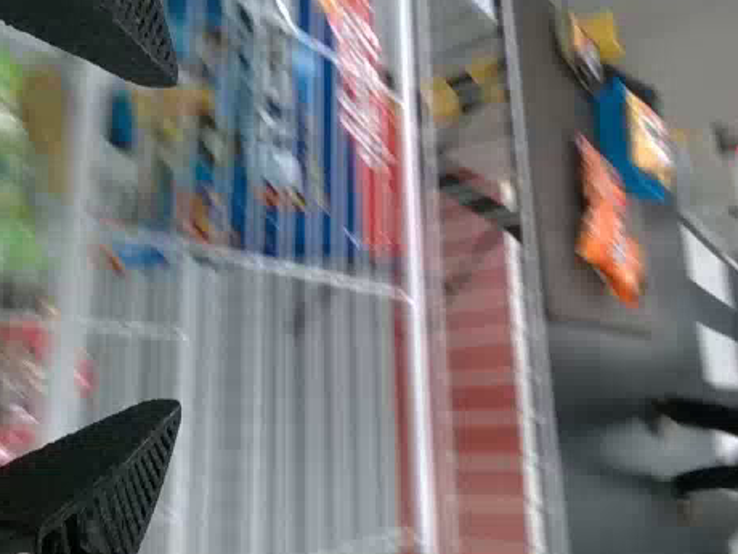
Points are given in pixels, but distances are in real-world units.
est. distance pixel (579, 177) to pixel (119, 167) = 1.10 meters.
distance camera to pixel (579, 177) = 1.35 meters.
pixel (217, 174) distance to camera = 0.46 meters.
